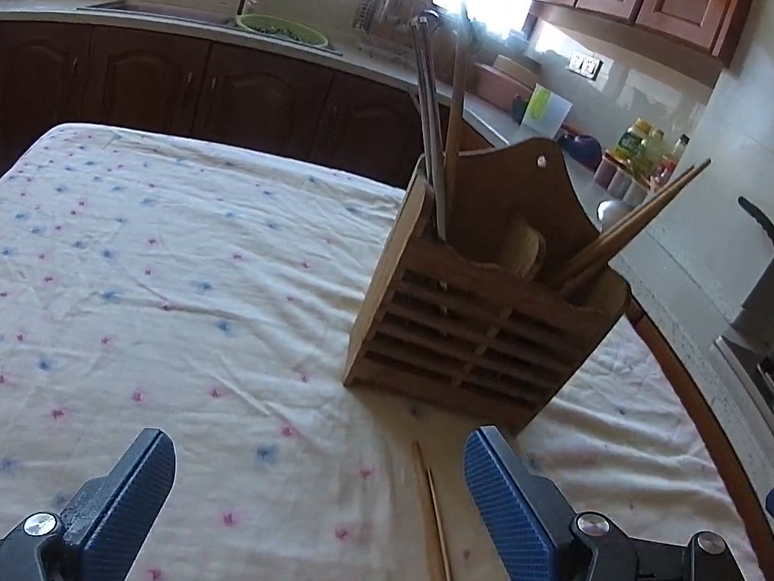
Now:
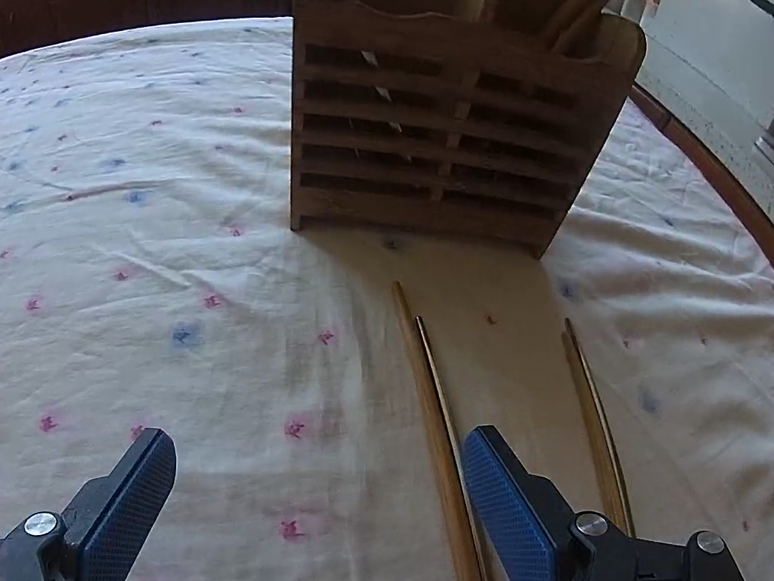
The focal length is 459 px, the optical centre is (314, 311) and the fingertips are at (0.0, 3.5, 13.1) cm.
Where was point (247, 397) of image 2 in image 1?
[309, 507]
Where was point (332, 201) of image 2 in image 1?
[380, 372]
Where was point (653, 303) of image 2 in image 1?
[596, 476]
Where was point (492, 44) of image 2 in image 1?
[527, 294]
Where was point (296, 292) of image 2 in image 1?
[346, 436]
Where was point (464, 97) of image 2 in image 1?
[497, 324]
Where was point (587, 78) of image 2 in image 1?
[583, 321]
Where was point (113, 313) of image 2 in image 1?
[209, 423]
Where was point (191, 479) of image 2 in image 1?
[267, 558]
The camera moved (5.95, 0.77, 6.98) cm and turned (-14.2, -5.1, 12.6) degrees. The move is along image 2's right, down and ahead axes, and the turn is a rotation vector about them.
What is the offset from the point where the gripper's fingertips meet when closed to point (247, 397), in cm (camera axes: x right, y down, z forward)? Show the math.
Match in image 1: (309, 507)
Lens distortion: small
Corrected for the turn = (309, 507) rotated by (14.2, 5.1, -12.6) degrees = (377, 377)
Parallax in x = 377 - 247 = 130 px
Pixels from centre = 377 - 314 = 63 px
Depth = (focal length * move right - pixels from centre * move ahead) / parallax = (459 * 5.95 - 63 * 6.98) / 130 = (2731.05 - 439.74) / 130 = 2291.31 / 130 = 17.6 cm
Right of the camera = (x - centre x) * depth / focal length = (247 - 314) * 17.6 / 459 = -2.6 cm
Down from the camera = (y - centre y) * depth / focal length = (397 - 311) * 17.6 / 459 = 3.3 cm
From the fingertips = (right, down, depth) - fingertips = (-2.6, 3.3, 17.6) - (0.0, 3.5, 13.1) = (-2.6, -0.2, 4.5) cm
Between the fingers? no
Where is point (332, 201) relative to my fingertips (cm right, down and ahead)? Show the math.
Match in image 1: (380, 372)
Lens distortion: small
Corrected for the turn = (380, 372) rotated by (14.2, 5.1, -12.6) degrees = (422, 238)
Parallax in x = 422 - 332 = 90 px
Pixels from centre = 422 - 314 = 108 px
Depth = (focal length * move right - pixels from centre * move ahead) / parallax = (459 * 5.95 - 108 * 6.98) / 90 = (2731.05 - 753.84) / 90 = 1977.21 / 90 = 22.0 cm
Right of the camera = (x - centre x) * depth / focal length = (332 - 314) * 22.0 / 459 = 0.9 cm
Down from the camera = (y - centre y) * depth / focal length = (201 - 311) * 22.0 / 459 = -5.3 cm
From the fingertips = (right, down, depth) - fingertips = (0.9, -5.3, 22.0) - (0.0, 3.5, 13.1) = (0.9, -8.8, 8.9) cm
Between the fingers? no
